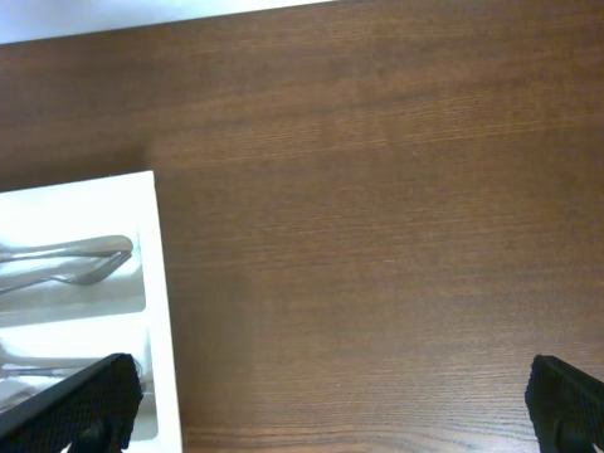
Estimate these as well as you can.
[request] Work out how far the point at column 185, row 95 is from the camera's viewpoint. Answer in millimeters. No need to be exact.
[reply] 407 mm.
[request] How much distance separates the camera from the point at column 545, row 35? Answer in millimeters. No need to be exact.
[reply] 364 mm.
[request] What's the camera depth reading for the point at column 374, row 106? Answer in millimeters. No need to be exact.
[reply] 380 mm.
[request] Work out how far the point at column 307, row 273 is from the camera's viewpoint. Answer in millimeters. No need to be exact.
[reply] 375 mm.
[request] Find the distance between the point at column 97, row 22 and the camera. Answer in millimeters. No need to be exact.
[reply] 413 mm.
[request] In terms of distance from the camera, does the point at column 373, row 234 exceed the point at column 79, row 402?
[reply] Yes.
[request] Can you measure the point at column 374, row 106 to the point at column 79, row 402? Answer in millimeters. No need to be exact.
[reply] 353 mm.
